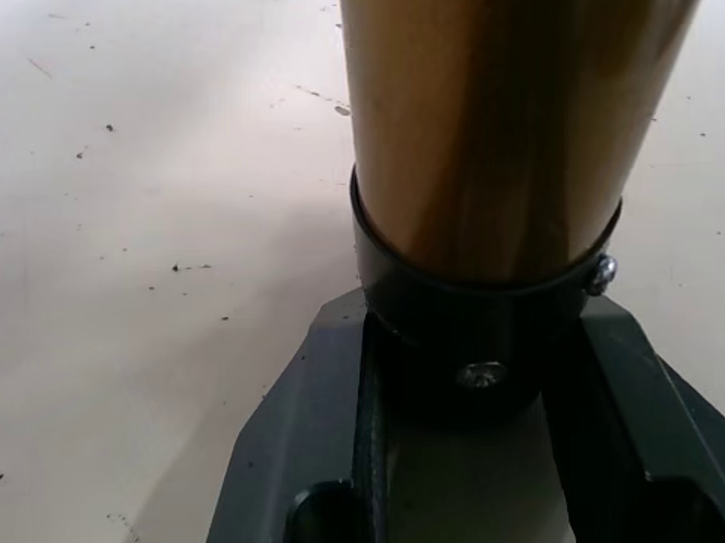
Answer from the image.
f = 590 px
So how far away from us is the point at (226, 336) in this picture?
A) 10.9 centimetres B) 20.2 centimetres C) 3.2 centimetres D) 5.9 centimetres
A

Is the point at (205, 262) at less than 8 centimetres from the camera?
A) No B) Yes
A

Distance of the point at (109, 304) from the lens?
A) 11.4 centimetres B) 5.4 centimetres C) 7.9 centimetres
A

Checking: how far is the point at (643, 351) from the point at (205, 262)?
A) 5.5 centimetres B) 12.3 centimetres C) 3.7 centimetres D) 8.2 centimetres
D

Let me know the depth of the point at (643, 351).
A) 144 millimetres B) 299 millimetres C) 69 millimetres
C

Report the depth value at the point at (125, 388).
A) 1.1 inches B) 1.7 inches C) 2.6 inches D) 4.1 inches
D

